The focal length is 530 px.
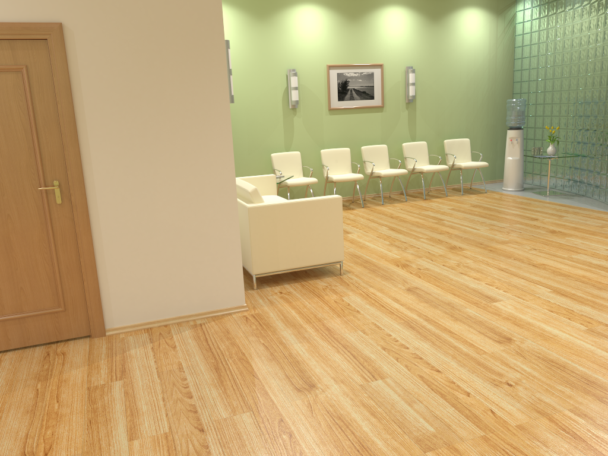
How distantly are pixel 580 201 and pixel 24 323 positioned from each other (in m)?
7.31

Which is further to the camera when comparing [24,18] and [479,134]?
[479,134]

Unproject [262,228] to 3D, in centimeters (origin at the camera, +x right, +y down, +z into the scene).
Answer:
(-35, 1, 450)

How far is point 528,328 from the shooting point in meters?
3.56

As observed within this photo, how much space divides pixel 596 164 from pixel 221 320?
6376 millimetres

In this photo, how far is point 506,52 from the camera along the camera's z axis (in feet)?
30.8

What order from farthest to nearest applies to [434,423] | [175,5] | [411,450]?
[175,5], [434,423], [411,450]

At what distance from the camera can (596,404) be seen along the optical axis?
8.67 feet

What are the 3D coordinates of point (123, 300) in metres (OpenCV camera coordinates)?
(-1.30, 0.52, 3.78)

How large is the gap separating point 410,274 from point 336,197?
38.7 inches

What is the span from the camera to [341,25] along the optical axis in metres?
8.22

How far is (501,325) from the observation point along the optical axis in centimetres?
361

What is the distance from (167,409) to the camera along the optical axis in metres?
2.79

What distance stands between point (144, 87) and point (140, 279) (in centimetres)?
135

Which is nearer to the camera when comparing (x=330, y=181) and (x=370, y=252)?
(x=370, y=252)

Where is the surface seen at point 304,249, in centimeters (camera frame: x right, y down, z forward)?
(1, 19, 468)

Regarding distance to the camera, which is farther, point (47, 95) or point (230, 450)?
point (47, 95)

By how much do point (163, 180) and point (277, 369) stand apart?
1.55 m

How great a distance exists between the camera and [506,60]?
30.9 feet

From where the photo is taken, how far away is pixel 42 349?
361 centimetres

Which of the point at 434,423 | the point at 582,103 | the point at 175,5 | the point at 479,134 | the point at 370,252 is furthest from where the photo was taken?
the point at 479,134

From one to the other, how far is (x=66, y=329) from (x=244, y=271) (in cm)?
183

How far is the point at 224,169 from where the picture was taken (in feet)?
12.7
